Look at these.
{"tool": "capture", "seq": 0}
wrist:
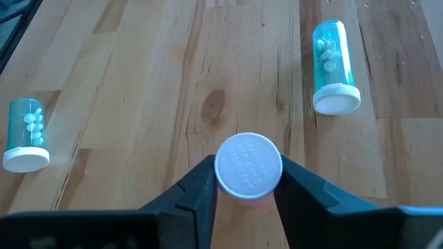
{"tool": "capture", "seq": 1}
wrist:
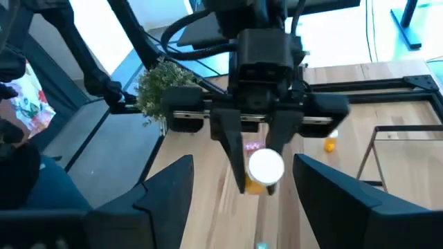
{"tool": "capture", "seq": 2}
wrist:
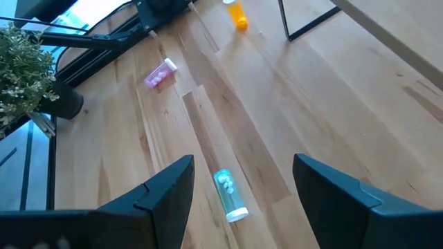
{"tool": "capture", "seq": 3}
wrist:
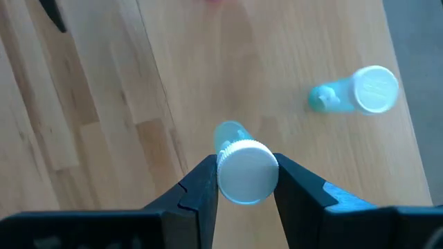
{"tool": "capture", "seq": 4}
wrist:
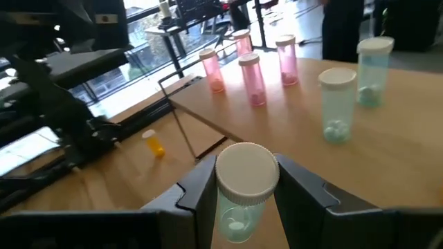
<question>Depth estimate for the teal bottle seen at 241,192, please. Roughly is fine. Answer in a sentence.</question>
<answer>The camera is separated from the teal bottle seen at 241,192 by 0.08 meters.</answer>
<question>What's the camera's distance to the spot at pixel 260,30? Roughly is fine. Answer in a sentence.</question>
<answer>The distance between the camera and the spot at pixel 260,30 comes out to 3.22 meters.</answer>
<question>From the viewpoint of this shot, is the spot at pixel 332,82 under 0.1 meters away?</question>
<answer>Nope</answer>
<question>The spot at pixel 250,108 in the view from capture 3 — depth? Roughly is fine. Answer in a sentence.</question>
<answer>The distance from the camera to the spot at pixel 250,108 in the view from capture 3 is 0.18 meters.</answer>
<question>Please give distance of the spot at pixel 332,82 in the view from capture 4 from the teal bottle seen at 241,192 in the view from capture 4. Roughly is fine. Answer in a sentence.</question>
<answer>Taking depth into account, the spot at pixel 332,82 in the view from capture 4 and the teal bottle seen at 241,192 in the view from capture 4 are 0.13 meters apart.</answer>
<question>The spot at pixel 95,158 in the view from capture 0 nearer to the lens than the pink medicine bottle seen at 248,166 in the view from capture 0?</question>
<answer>Nope</answer>
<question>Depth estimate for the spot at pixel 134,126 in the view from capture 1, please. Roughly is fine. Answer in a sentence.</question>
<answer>The range from the camera to the spot at pixel 134,126 in the view from capture 1 is 2.06 meters.</answer>
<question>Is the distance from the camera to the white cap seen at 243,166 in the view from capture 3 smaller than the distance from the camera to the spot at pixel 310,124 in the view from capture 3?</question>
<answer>Yep</answer>
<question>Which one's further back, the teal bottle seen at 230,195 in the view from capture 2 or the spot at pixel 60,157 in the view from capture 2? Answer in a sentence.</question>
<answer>Of the two, the teal bottle seen at 230,195 in the view from capture 2 and the spot at pixel 60,157 in the view from capture 2, the farther is the spot at pixel 60,157 in the view from capture 2.</answer>
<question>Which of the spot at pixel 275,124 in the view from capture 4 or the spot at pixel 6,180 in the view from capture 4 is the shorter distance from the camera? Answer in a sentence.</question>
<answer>Of the spot at pixel 275,124 in the view from capture 4 and the spot at pixel 6,180 in the view from capture 4, the lower depth value goes to the spot at pixel 275,124 in the view from capture 4.</answer>
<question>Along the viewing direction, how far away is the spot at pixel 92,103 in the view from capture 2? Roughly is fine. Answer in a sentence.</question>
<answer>The distance from the camera to the spot at pixel 92,103 in the view from capture 2 is 0.49 meters.</answer>
